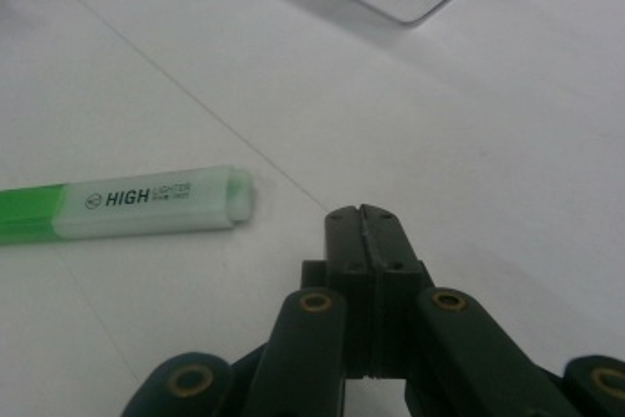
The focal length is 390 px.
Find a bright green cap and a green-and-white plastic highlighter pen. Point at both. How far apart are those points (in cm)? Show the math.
Bright green cap: at (15, 212), depth: about 16.4 cm
Green-and-white plastic highlighter pen: at (186, 201), depth: about 15.2 cm
Difference in the image plane: about 7.7 cm
Depth difference = 16.4 - 15.2 = 1.2 cm
Distance = sqrt(difference in the image plane^2 + depth difference^2) = sqrt(7.7^2 + 1.2^2) = 7.8 cm
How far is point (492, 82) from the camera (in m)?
0.175
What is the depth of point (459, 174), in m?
0.157
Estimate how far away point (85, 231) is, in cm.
16.1
